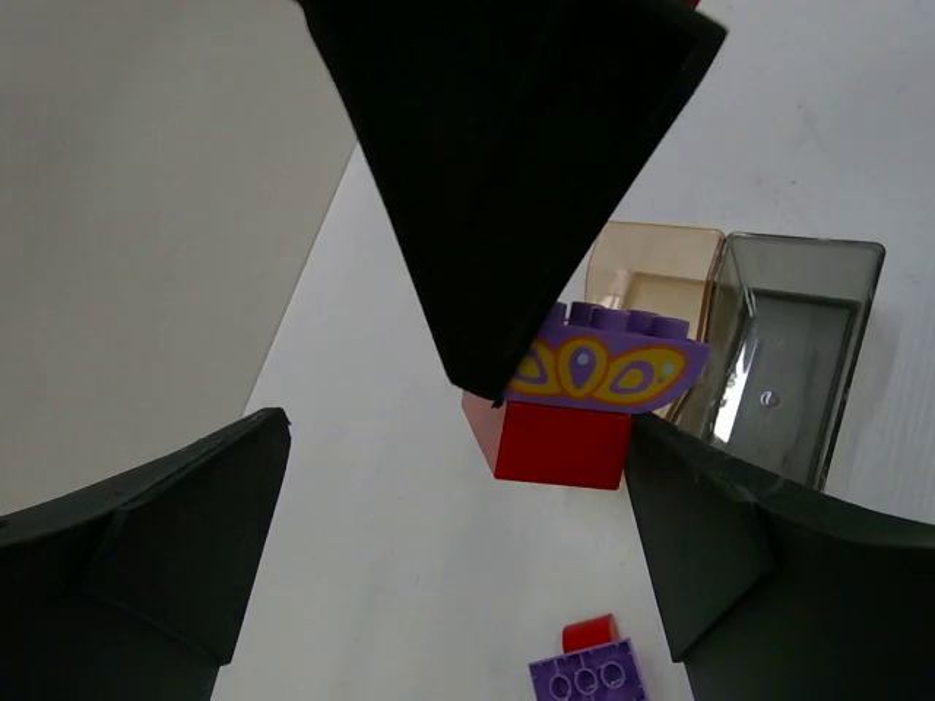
How far left/right must the TCP travel to sit in line with the red lego at (544, 444)?
right by 2.3 centimeters

On which side, left or right, of the fingers is the purple brick at (615, 361)?
right

